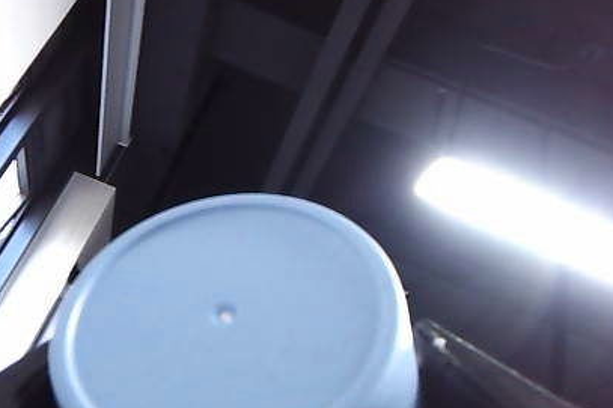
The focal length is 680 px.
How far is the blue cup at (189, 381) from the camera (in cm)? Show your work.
Actual size ≈ 5.4 cm
Endpoints: (51, 381), (417, 381)
Size in pixels = 417 - 51 = 366 px
Distance = focal length · actual size / size in pixels = 680 · 5.4 / 366 = 10.0 cm
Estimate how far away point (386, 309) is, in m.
0.10
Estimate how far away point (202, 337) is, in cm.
10.1
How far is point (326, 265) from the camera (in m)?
0.11
